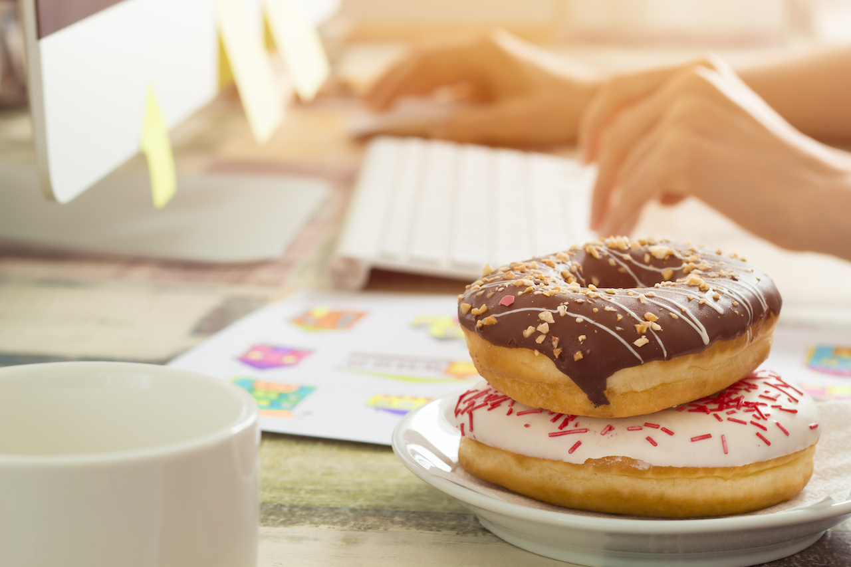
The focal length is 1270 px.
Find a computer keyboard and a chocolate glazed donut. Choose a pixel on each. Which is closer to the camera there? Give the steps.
Computer keyboard: at (459, 208), depth ≈ 65.8 cm
Chocolate glazed donut: at (619, 326), depth ≈ 32.9 cm
Compare the depths: 32.9 < 65.8
Closer: chocolate glazed donut
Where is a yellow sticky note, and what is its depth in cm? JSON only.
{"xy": [158, 152], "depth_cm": 57.1}
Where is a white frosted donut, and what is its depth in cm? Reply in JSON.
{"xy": [647, 451], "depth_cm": 33.1}
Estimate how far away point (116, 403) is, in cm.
30.5
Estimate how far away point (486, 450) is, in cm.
34.8
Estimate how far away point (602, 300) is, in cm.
33.9
